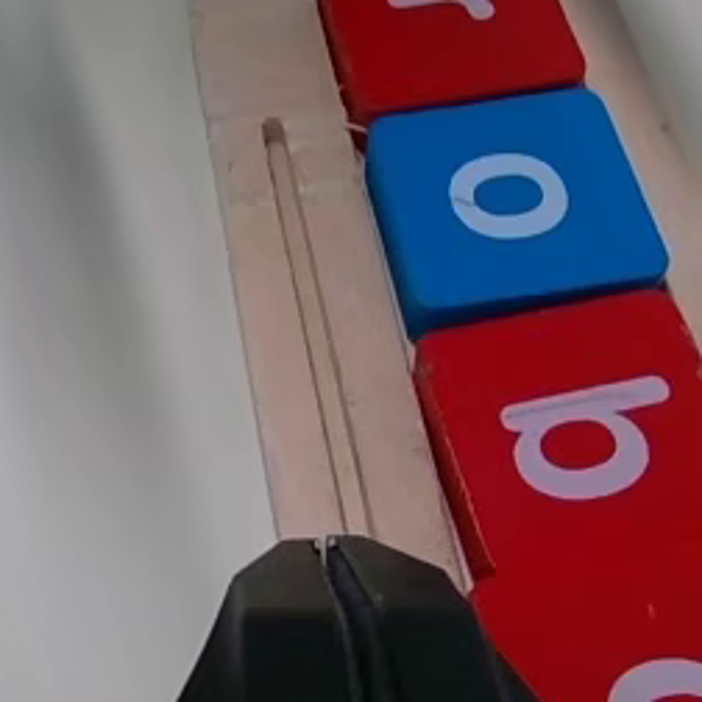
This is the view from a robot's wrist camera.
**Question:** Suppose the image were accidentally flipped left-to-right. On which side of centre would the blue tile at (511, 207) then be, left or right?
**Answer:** left

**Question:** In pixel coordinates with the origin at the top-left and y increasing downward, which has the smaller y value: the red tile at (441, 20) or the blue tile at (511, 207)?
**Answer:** the red tile

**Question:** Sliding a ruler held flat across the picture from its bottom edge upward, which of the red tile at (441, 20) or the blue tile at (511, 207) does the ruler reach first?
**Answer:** the blue tile

